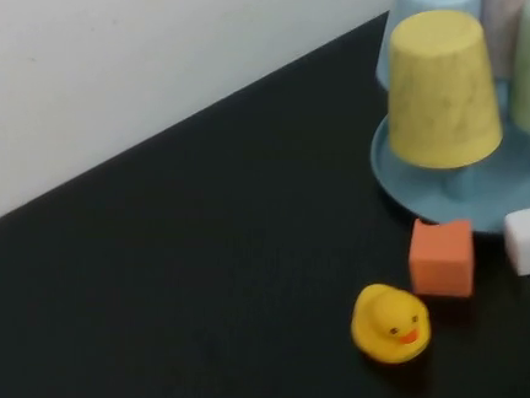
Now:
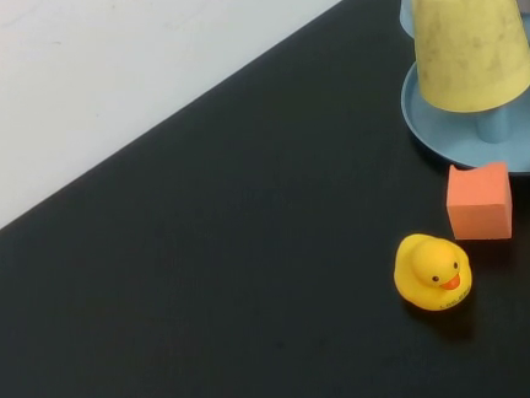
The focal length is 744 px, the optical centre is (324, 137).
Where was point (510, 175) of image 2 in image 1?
[474, 233]
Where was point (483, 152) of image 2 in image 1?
[448, 209]
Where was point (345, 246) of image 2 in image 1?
[305, 291]
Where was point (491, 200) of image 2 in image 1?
[453, 257]
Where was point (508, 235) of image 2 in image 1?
[468, 293]
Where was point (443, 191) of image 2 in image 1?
[407, 243]
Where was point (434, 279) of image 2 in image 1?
[393, 331]
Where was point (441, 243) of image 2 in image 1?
[401, 296]
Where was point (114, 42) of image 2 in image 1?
[93, 66]
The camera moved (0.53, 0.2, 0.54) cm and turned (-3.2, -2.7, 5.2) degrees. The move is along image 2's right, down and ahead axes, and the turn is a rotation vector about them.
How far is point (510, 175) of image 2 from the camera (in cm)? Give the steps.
Same point in image 1: (474, 233)
Lens distortion: small
Without the rotation = (474, 233) rotated by (3.2, 2.7, -5.2) degrees = (516, 176)
Shift in x = 516 - 510 = 6 px, too small to triangulate
Depth ~ 54.4 cm
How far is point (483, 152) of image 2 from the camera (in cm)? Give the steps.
Same point in image 1: (448, 209)
Lens distortion: small
Without the rotation = (448, 209) rotated by (3.2, 2.7, -5.2) degrees = (488, 155)
Shift in x = 488 - 483 = 5 px, too small to triangulate
Depth ~ 56.8 cm
